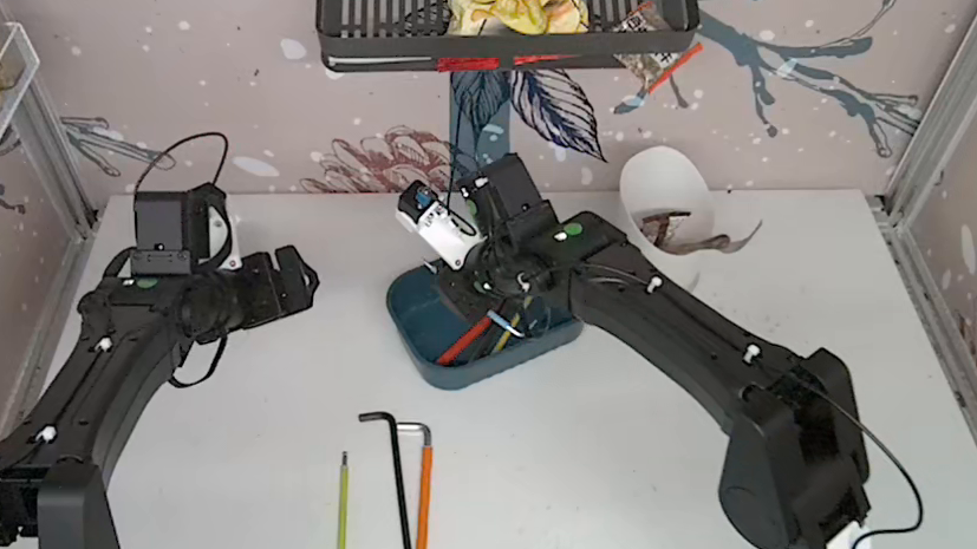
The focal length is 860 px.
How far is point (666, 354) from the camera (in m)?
0.651
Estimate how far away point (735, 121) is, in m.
1.200
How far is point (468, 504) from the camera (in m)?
0.942
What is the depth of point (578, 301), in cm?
69.4
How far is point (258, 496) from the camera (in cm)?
95.8
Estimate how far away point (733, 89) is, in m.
1.163
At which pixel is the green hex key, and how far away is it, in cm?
(345, 477), 96.6 cm
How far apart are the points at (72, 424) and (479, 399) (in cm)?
58.1
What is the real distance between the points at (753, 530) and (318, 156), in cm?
82.2
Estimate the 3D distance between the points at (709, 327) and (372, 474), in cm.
47.5
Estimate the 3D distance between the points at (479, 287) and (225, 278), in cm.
24.3
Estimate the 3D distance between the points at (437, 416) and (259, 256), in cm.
31.3
